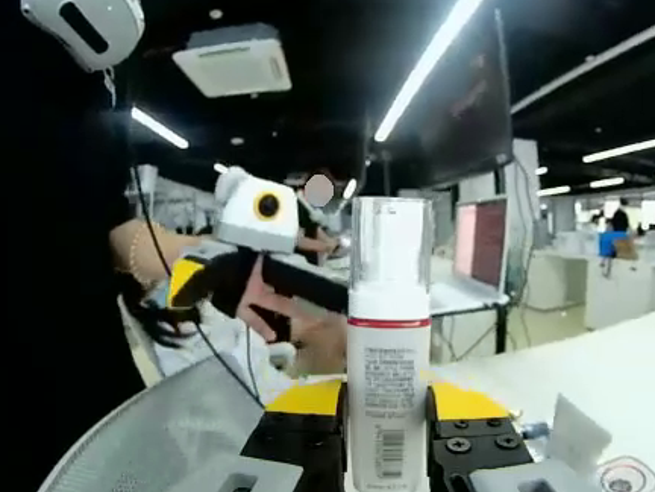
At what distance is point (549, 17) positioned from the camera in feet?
5.591

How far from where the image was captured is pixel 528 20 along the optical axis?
1.841 m

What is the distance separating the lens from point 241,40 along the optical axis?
7.263 ft

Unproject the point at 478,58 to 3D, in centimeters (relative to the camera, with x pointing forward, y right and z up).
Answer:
(60.5, 33.9, 45.0)

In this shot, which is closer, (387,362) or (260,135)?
(387,362)

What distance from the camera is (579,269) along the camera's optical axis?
2.901 meters

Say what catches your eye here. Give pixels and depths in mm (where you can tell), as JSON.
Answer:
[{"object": "white pump bottle", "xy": [388, 359], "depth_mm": 100}, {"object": "clear cap", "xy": [626, 482]}, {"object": "grey mesh chair", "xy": [129, 482]}]

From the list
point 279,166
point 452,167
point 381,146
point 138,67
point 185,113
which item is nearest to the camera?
point 452,167

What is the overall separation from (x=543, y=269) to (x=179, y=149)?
20.468 ft

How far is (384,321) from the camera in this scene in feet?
0.332

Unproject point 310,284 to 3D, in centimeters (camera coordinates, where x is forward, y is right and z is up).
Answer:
(29.1, -1.6, -3.5)

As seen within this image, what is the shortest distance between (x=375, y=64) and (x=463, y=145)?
2826mm

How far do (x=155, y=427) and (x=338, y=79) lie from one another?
3754 mm

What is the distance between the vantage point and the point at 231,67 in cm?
256.4

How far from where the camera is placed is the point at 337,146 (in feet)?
17.926

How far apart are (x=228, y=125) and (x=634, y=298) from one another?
5523mm

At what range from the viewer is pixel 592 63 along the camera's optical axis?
1935 mm

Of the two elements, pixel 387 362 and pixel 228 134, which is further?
pixel 228 134
